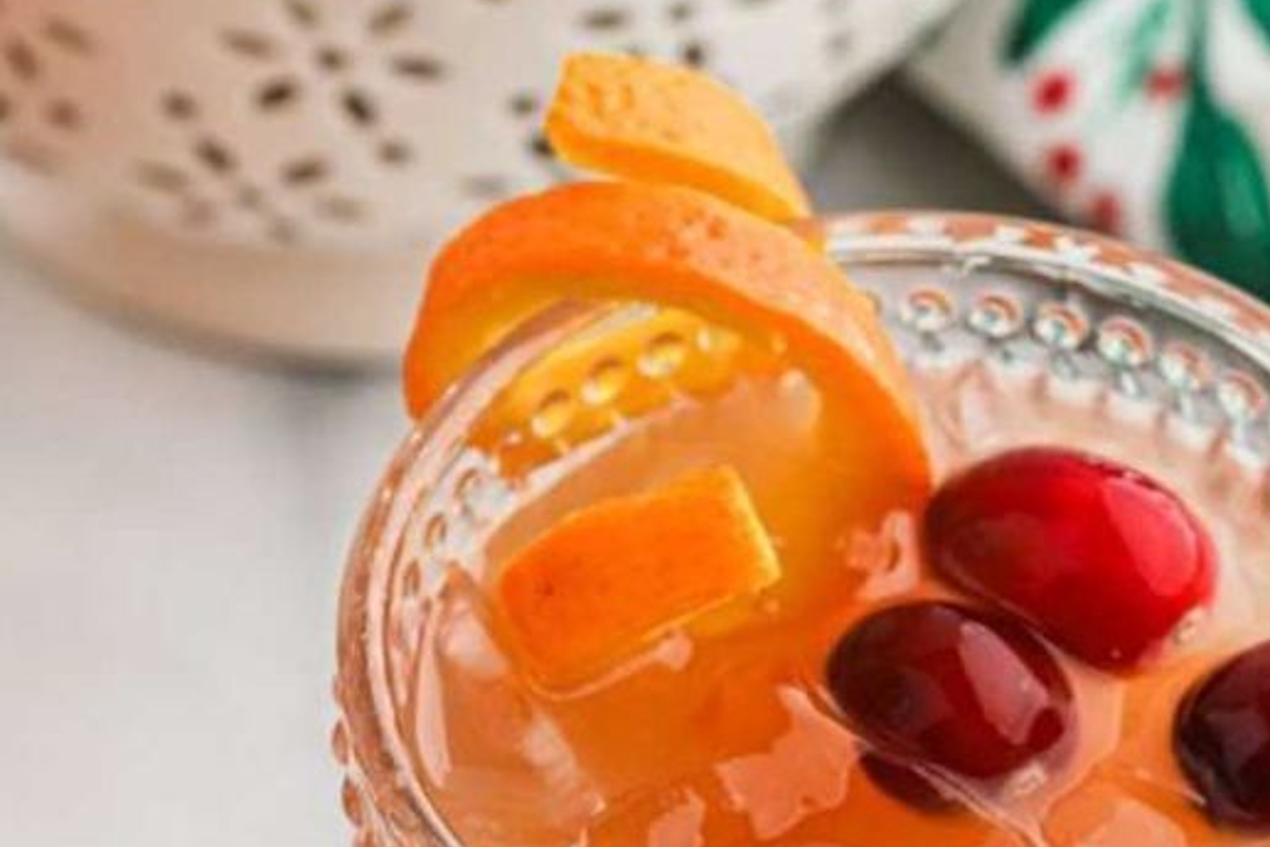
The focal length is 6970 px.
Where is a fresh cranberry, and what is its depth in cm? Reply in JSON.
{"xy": [1074, 550], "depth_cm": 50.9}
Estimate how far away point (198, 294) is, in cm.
66.6
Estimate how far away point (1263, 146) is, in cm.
67.0
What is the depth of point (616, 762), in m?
0.506
